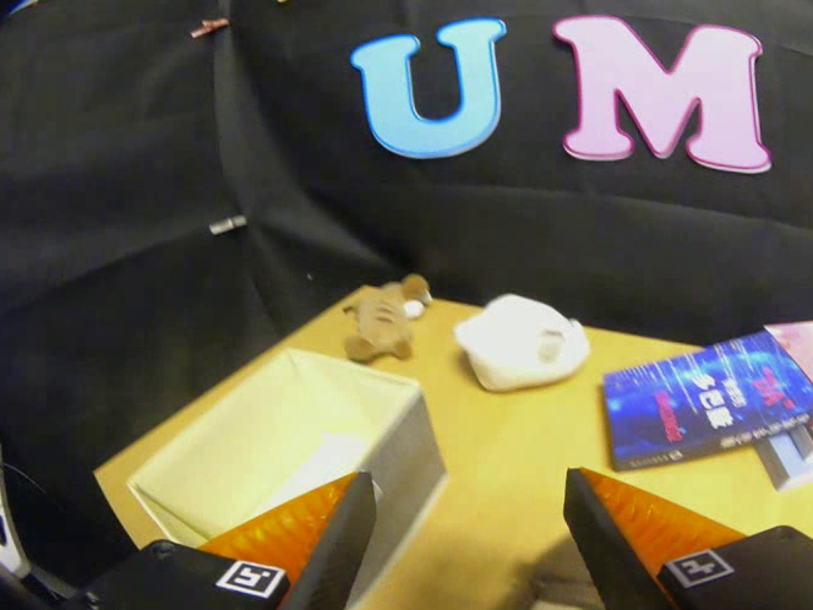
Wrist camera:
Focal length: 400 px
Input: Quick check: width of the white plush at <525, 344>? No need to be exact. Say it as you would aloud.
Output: Fifteen centimetres.
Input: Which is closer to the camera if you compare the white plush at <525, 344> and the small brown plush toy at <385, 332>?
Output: The white plush.
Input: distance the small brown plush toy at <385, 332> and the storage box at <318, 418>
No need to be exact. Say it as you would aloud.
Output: Twenty-four centimetres.
